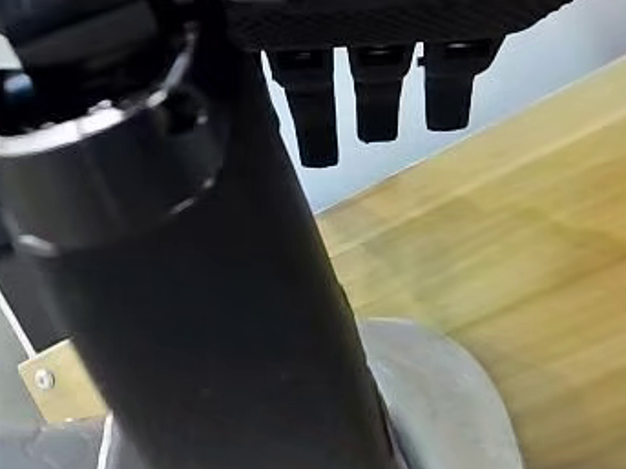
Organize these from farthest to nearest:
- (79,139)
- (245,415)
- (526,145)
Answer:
(526,145), (245,415), (79,139)

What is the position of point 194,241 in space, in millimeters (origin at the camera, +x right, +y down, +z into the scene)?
(-12, 1, 57)

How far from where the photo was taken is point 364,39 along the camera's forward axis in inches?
2.65

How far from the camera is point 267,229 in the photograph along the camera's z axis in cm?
6.2

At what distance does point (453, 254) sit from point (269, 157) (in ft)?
0.599

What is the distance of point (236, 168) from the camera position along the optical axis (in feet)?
0.190

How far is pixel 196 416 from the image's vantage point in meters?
0.072

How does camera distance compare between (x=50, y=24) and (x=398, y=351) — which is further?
(x=398, y=351)

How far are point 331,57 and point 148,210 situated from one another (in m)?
0.083

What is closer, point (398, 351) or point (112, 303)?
point (112, 303)

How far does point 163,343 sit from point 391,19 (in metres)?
0.046

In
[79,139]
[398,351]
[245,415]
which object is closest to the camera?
[79,139]

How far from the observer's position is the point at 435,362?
0.177m

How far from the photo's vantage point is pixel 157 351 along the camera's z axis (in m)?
0.065

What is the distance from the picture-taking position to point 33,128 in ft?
0.195

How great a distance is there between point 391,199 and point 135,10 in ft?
0.659

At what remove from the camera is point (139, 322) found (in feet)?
0.203

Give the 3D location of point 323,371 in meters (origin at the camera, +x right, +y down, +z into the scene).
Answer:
(0.002, 0.018, 0.074)

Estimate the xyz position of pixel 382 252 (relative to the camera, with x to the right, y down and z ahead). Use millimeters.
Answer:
(31, 7, 246)

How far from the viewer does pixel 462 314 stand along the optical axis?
225 mm

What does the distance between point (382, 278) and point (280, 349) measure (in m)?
0.180

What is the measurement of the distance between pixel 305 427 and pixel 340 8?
54mm
